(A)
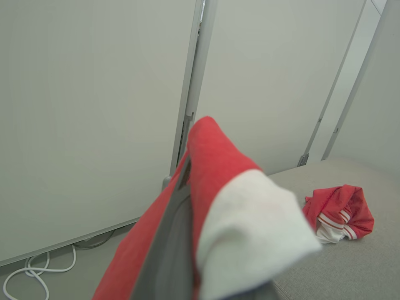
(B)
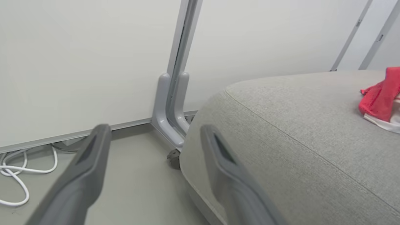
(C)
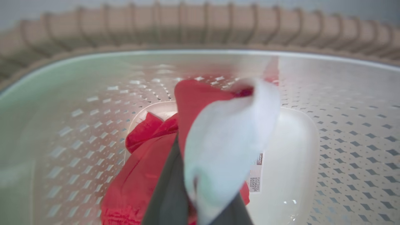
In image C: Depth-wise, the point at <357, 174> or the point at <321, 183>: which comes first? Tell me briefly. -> The closer one is the point at <357, 174>.
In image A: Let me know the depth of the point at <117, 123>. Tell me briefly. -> The depth is 59.6 cm.
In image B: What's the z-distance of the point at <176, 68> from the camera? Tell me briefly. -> 75.5 cm from the camera.
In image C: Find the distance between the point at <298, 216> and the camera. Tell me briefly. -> Approximately 21.3 cm.
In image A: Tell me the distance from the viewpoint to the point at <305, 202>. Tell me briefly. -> About 55.2 cm.
